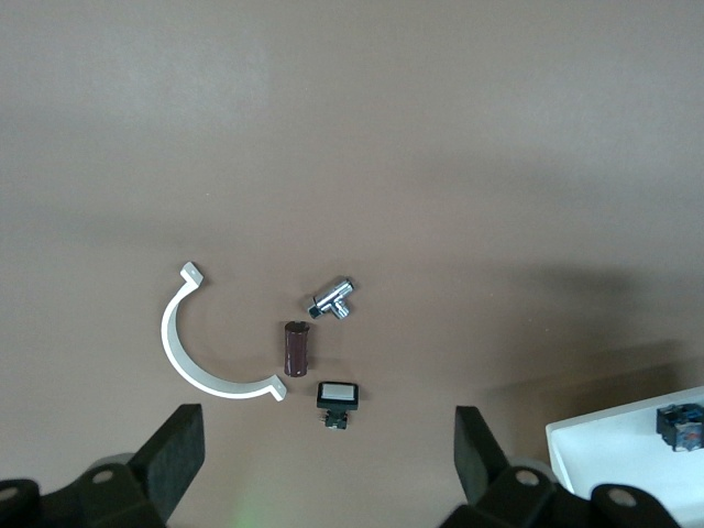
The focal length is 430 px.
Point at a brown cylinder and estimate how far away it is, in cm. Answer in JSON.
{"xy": [297, 345], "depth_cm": 49.8}
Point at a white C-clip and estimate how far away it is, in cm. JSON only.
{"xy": [185, 367], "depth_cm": 52.0}
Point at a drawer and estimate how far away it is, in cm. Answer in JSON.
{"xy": [627, 451], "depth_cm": 53.2}
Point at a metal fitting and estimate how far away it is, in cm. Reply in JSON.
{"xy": [332, 299], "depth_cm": 48.6}
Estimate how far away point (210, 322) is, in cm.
51.8
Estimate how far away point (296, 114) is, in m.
0.440
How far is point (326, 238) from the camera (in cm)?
48.2
